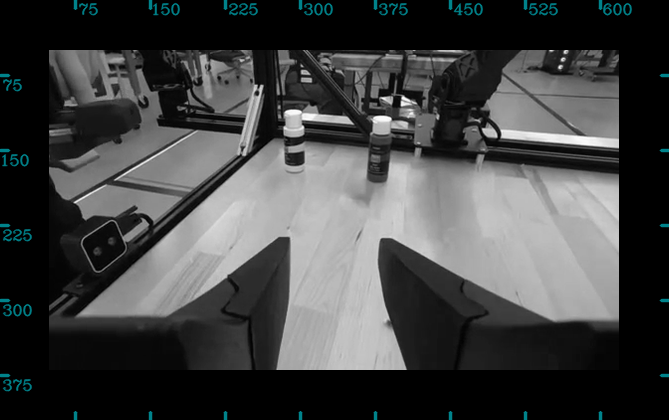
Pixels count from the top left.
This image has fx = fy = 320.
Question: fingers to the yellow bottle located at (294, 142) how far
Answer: about 42.2 cm

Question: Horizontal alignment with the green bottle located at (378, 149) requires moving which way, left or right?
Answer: right

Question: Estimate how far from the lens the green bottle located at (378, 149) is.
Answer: about 48.7 cm

